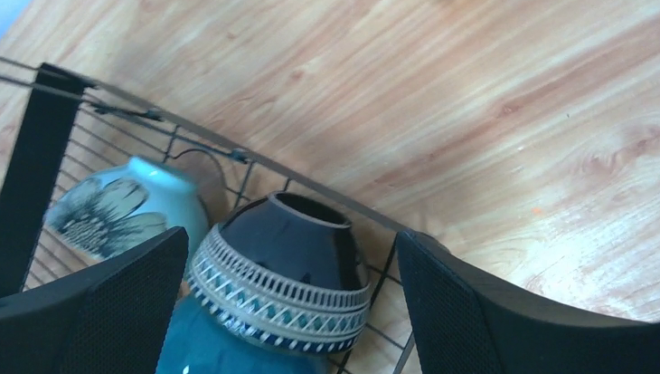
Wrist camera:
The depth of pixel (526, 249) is 9.6 inches.
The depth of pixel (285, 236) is 7.8 inches.
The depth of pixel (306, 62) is 12.4 inches.
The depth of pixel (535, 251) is 9.5 inches.
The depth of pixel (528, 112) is 9.7 inches.
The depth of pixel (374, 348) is 10.9 inches.
